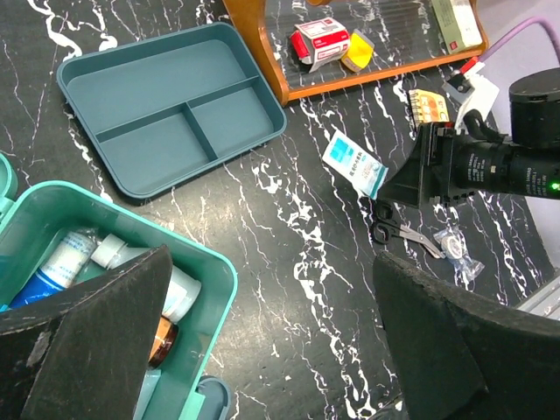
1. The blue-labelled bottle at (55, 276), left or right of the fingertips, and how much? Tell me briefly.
Approximately 18.3 cm to the left.
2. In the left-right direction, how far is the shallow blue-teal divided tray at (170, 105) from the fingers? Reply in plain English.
Roughly 11.2 cm to the left for the shallow blue-teal divided tray at (170, 105).
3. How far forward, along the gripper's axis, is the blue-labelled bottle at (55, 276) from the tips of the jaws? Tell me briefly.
Roughly 6.1 cm ahead of the tips.
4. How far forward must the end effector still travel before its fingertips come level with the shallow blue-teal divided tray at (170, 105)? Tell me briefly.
Roughly 24.5 cm.
